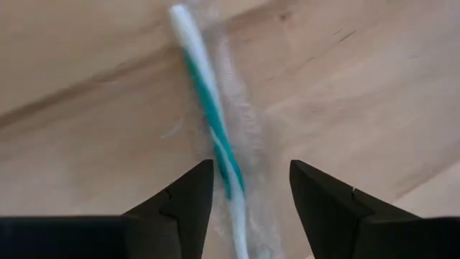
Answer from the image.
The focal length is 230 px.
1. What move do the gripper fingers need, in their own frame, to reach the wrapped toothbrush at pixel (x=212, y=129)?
0.8 in left, 0.7 in up, 0.3 in forward.
